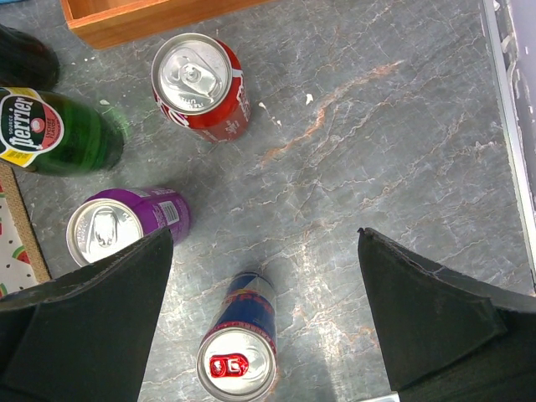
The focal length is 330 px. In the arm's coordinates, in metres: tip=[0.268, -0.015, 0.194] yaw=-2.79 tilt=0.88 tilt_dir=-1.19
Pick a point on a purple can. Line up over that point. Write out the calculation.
Purple can: at (117, 226)
Going straight down, the gripper lands at: (270, 216)
Error right in the image: about -0.102 m
Error up in the image: about 0.000 m
Image right, in the arm's axes = (cos(yaw), sin(yaw)) = (cos(-2.79), sin(-2.79)) = (-0.939, -0.344)
Image up, in the arm's axes = (-sin(yaw), cos(yaw)) = (0.344, -0.939)
Move = error right * image right + error up * image up = -0.102 * (-0.939, -0.344) + 0.000 * (0.344, -0.939) = (0.096, 0.035) m
New position = tip + move = (0.268, -0.015) + (0.096, 0.035) = (0.364, 0.020) m
Length of the move = sqrt(0.096^2 + 0.035^2) = 0.102 m
Lined up already (within 0.02 m)? 0.102 >= 0.02, so no
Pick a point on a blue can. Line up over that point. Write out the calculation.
Blue can: at (239, 356)
Going straight down, the gripper lands at: (270, 216)
Error right in the image: about -0.017 m
Error up in the image: about -0.080 m
Image right, in the arm's axes = (cos(yaw), sin(yaw)) = (cos(-2.79), sin(-2.79)) = (-0.939, -0.344)
Image up, in the arm's axes = (-sin(yaw), cos(yaw)) = (0.344, -0.939)
Move = error right * image right + error up * image up = -0.017 * (-0.939, -0.344) + (-0.080) * (0.344, -0.939) = (-0.012, 0.081) m
New position = tip + move = (0.268, -0.015) + (-0.012, 0.081) = (0.256, 0.066) m
Length of the move = sqrt((-0.012)^2 + 0.081^2) = 0.082 m
Lined up already (within 0.02 m)? 0.082 >= 0.02, so no
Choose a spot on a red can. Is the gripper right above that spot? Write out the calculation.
Red can: at (199, 84)
Going straight down, the gripper lands at: (270, 216)
Error right in the image: about -0.045 m
Error up in the image: about 0.094 m
Image right, in the arm's axes = (cos(yaw), sin(yaw)) = (cos(-2.79), sin(-2.79)) = (-0.939, -0.344)
Image up, in the arm's axes = (-sin(yaw), cos(yaw)) = (0.344, -0.939)
Move = error right * image right + error up * image up = -0.045 * (-0.939, -0.344) + 0.094 * (0.344, -0.939) = (0.075, -0.073) m
New position = tip + move = (0.268, -0.015) + (0.075, -0.073) = (0.343, -0.088) m
Length of the move = sqrt(0.075^2 + (-0.073)^2) = 0.105 m
Lined up (within 0.02 m)? 0.105 >= 0.02, so no
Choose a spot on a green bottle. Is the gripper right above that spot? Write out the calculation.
Green bottle: at (59, 130)
Going straight down, the gripper lands at: (270, 216)
Error right in the image: about -0.150 m
Error up in the image: about 0.068 m
Image right, in the arm's axes = (cos(yaw), sin(yaw)) = (cos(-2.79), sin(-2.79)) = (-0.939, -0.344)
Image up, in the arm's axes = (-sin(yaw), cos(yaw)) = (0.344, -0.939)
Move = error right * image right + error up * image up = -0.150 * (-0.939, -0.344) + 0.068 * (0.344, -0.939) = (0.164, -0.012) m
New position = tip + move = (0.268, -0.015) + (0.164, -0.012) = (0.432, -0.027) m
Length of the move = sqrt(0.164^2 + (-0.012)^2) = 0.164 m
Lined up (within 0.02 m)? 0.164 >= 0.02, so no
